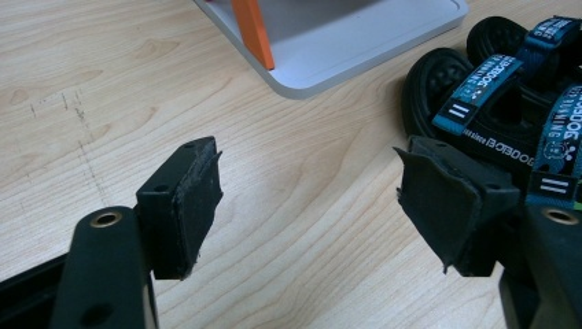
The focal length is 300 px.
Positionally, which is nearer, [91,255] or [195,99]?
[91,255]

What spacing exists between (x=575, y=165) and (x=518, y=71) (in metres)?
0.078

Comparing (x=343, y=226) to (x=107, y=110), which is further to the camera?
(x=107, y=110)

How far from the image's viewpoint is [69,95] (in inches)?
8.74

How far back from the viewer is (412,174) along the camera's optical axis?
0.099 meters

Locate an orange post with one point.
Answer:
(253, 32)

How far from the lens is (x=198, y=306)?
0.157 meters

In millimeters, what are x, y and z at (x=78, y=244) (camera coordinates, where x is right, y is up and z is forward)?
(-45, -17, 63)

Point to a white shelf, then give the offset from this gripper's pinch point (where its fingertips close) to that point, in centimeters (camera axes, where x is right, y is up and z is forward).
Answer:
[343, 41], offset (4.3, 10.8, 16.3)

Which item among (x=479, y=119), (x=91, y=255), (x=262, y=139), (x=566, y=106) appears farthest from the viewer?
(x=262, y=139)

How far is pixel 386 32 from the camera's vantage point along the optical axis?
28.4 centimetres

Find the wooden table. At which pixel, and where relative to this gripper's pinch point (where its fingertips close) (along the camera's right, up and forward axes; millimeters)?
(103, 82), offset (-151, 60, 124)

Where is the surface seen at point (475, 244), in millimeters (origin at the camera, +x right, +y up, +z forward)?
(46, -20, 74)

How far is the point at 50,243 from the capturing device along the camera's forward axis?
16.7 centimetres

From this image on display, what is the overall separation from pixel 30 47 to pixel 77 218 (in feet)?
0.559

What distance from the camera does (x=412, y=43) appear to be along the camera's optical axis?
0.284 metres

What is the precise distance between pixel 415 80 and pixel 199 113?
161 millimetres

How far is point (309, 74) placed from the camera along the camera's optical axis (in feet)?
0.798

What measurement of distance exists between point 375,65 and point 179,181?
239 mm

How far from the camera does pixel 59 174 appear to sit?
189 mm
